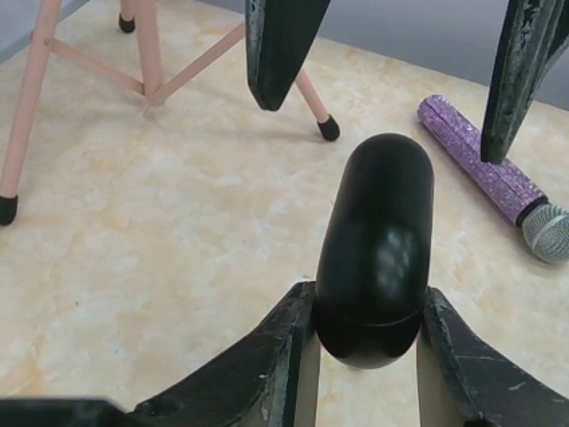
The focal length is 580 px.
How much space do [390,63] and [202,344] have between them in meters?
0.46

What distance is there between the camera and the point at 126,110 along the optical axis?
0.64 metres

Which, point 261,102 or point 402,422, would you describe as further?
point 402,422

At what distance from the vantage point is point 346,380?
43.3 centimetres

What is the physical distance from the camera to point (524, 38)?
0.11 metres

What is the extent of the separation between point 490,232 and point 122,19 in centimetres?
49.6

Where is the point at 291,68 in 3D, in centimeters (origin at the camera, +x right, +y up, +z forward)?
(0.2, 3.5, 14.4)

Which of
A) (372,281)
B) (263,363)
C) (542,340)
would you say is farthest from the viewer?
(542,340)

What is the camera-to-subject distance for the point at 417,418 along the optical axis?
41.5 centimetres

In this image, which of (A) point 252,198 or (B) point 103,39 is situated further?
(B) point 103,39

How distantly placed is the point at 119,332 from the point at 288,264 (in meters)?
0.14

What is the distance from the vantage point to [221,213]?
54.3 centimetres

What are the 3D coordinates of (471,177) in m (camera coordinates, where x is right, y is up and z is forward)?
(0.194, 0.038, 0.580)

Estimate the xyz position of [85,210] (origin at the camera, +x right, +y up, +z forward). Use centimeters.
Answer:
(-17.3, 0.2, 53.7)

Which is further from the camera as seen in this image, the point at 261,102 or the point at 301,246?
the point at 301,246

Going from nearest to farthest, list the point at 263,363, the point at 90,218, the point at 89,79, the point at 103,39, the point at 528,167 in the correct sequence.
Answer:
1. the point at 263,363
2. the point at 90,218
3. the point at 528,167
4. the point at 89,79
5. the point at 103,39

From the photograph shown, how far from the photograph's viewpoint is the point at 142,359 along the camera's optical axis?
1.443 feet

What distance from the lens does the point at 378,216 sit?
4.98 inches

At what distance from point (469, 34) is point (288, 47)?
67.9cm

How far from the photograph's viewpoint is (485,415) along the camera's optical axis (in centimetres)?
6.7

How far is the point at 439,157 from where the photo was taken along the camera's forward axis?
616mm

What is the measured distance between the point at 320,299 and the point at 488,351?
0.124 ft

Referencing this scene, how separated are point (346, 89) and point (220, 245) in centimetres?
28.0
